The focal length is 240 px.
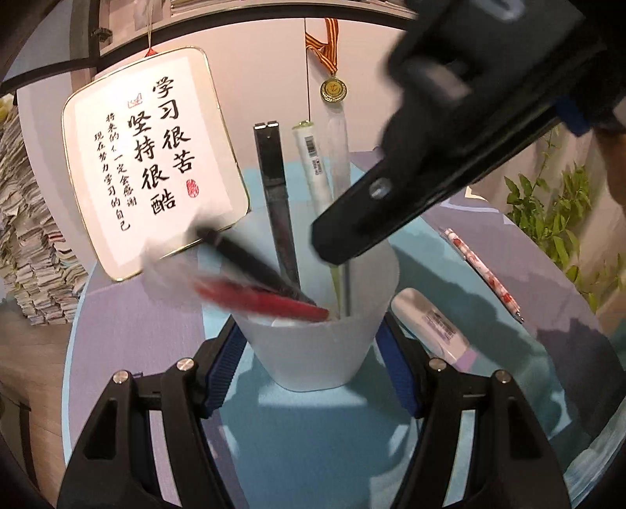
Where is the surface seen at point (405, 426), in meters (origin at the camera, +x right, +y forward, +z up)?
(0.056, 0.112, -0.105)

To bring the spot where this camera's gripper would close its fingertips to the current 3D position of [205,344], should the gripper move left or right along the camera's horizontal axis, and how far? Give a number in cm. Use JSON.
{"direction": "left", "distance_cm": 4.5}

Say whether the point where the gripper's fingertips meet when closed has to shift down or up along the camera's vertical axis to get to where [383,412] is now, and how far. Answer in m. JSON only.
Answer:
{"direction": "down", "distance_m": 0.062}

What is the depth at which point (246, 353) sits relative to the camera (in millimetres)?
156

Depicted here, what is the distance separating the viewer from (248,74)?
1.327 ft

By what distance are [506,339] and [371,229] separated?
7.04 inches

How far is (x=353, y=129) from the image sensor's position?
568 mm

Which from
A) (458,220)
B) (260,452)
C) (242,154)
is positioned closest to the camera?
(260,452)

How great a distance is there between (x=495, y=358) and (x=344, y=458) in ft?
0.437

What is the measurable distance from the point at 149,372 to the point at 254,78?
557mm

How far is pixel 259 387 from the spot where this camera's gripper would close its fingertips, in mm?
63

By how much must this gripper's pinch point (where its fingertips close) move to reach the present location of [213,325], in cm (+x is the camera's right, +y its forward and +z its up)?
(-7.9, 4.1, -2.1)

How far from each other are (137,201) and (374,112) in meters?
0.588

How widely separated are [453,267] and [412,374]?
6.70 inches

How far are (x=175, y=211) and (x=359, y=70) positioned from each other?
1.767 ft

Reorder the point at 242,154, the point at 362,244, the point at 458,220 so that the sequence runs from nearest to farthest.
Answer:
1. the point at 362,244
2. the point at 458,220
3. the point at 242,154

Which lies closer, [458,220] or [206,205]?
[206,205]

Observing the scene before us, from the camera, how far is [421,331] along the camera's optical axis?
14.8 centimetres

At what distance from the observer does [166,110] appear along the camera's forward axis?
0.188 meters

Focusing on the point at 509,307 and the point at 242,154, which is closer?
the point at 509,307

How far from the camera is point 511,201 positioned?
16.53 inches

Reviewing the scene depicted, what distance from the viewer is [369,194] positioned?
0.213 feet

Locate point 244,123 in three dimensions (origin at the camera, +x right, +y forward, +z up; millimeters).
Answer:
(-162, 483, 308)

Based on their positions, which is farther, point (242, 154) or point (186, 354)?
point (242, 154)

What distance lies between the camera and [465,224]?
0.254 metres

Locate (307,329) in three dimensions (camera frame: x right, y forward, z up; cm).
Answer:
(-0.2, 8.0, -2.6)

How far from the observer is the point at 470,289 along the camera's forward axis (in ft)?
0.605
